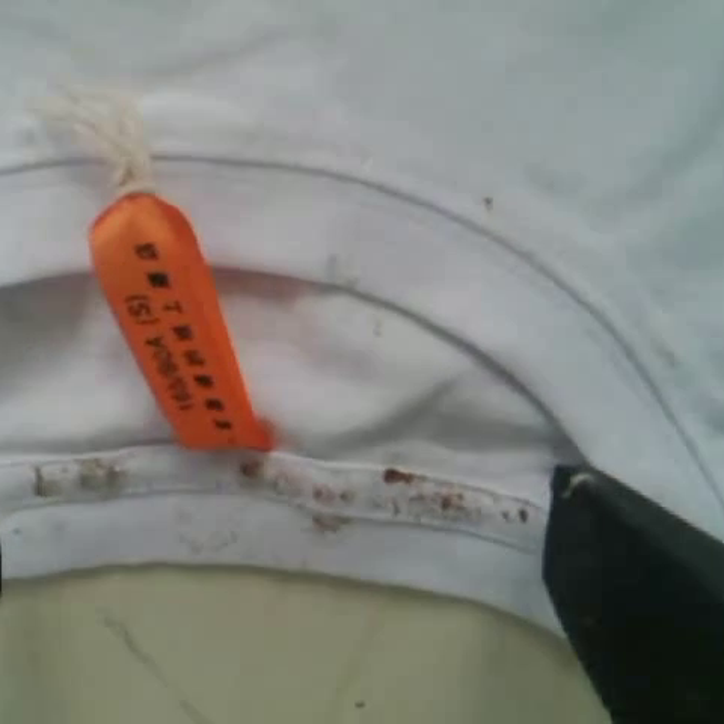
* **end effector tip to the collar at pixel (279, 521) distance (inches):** 1
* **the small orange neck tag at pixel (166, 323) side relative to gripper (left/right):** left
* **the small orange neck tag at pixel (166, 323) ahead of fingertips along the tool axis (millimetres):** 11
